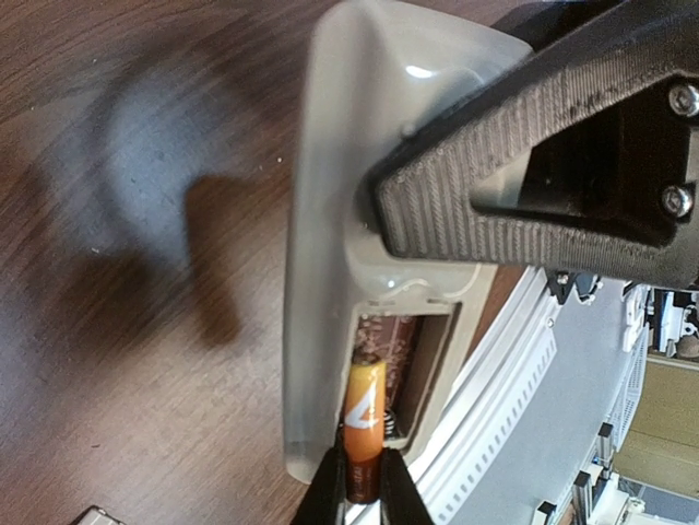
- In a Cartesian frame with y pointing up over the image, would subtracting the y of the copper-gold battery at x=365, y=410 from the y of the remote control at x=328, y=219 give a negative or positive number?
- Positive
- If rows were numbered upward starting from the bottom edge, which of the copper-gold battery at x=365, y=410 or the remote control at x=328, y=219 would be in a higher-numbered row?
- The remote control
